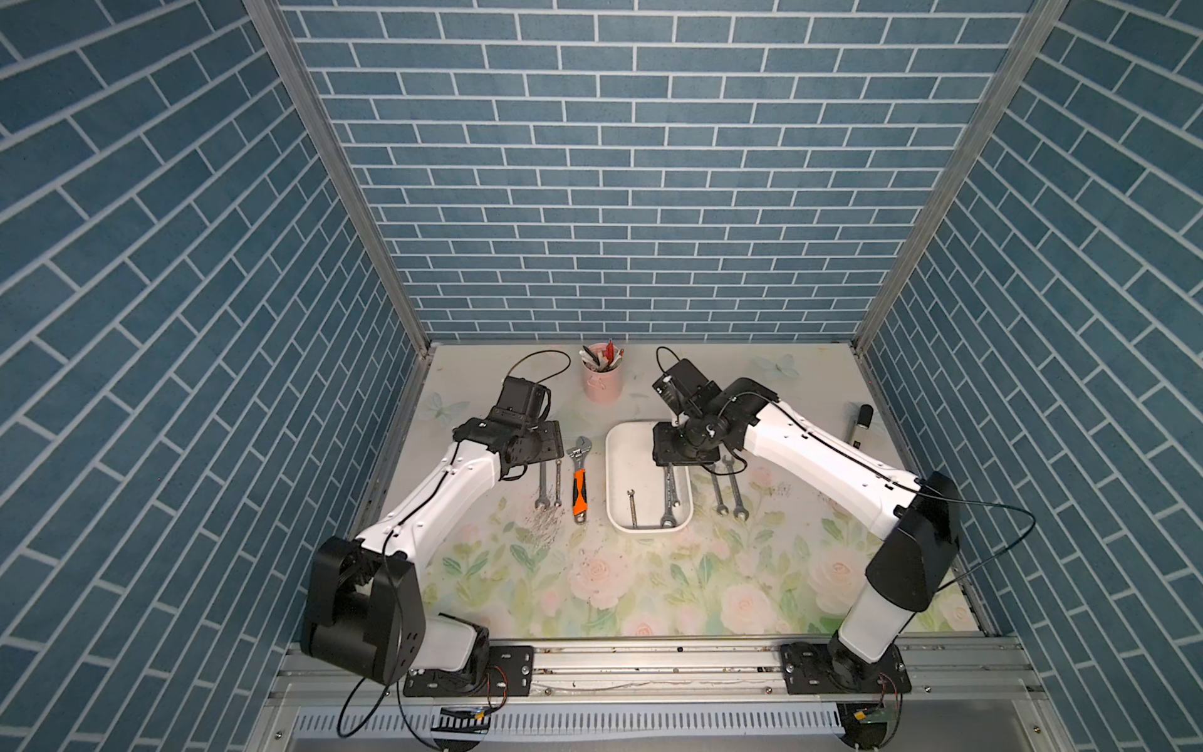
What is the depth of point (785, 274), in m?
1.10
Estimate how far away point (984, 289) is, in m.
0.85
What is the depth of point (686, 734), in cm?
70.3
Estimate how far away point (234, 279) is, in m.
0.67
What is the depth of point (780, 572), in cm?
86.0
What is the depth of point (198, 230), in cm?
60.5
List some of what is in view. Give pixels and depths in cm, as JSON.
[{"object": "orange black adjustable wrench", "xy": [583, 445], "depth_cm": 101.9}]
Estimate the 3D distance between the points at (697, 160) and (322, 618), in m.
0.90
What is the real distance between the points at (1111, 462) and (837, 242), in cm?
61.7
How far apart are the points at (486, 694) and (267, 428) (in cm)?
54.0
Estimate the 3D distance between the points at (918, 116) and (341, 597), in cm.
114.3
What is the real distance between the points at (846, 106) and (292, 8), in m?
0.92
